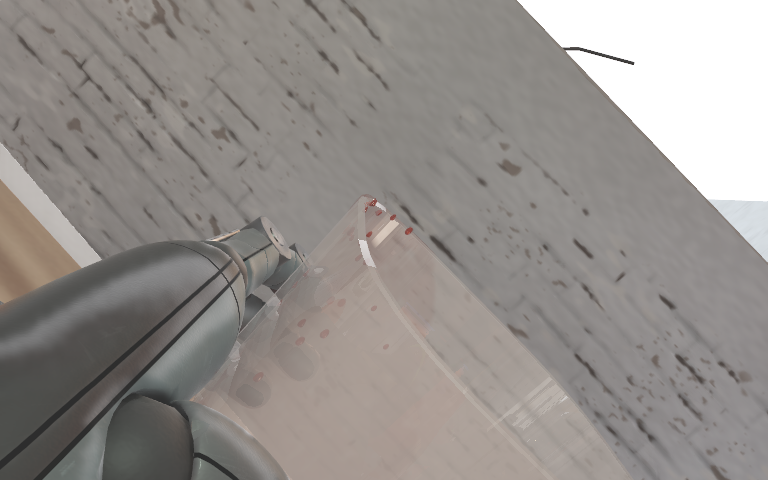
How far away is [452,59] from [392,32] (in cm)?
18.8

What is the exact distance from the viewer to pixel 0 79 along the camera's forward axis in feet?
5.791

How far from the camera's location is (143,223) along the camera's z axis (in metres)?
1.754

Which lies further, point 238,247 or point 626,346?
point 626,346

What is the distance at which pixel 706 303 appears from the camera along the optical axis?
1581 millimetres

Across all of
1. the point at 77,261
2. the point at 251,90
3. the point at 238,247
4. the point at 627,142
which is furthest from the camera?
the point at 251,90

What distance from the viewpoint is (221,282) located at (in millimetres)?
123

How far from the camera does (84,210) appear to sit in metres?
1.772

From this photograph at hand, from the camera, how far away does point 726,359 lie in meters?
1.593

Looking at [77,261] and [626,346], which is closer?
[77,261]

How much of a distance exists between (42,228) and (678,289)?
1611mm

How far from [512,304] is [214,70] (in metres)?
1.119

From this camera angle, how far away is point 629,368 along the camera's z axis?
5.325ft

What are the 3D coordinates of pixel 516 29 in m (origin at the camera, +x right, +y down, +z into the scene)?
(0.368, -0.585, 1.574)

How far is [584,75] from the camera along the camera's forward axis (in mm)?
1565

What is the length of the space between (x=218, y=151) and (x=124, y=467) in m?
1.723

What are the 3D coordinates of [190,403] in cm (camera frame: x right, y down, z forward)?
(-3.1, 2.6, 9.2)

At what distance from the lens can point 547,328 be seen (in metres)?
1.641

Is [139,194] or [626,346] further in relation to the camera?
[139,194]

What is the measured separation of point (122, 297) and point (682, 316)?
5.760 ft

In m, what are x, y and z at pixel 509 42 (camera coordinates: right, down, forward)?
(0.350, -0.550, 1.579)

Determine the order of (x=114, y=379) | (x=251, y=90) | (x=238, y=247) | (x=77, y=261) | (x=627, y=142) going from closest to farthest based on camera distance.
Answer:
(x=114, y=379), (x=238, y=247), (x=77, y=261), (x=627, y=142), (x=251, y=90)

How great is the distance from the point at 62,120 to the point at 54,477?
198.1 cm
